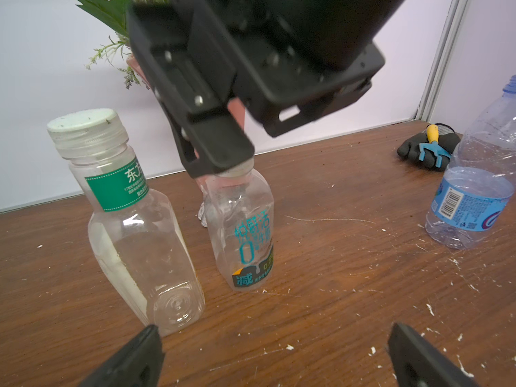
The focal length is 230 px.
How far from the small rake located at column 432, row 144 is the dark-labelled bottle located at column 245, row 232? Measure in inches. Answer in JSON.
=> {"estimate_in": 19.2}
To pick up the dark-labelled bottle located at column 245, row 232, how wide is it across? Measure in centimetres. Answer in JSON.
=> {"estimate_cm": 6.9}
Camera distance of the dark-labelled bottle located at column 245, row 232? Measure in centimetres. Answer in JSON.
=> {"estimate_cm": 23.3}
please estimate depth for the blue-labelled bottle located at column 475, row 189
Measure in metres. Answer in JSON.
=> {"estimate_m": 0.263}
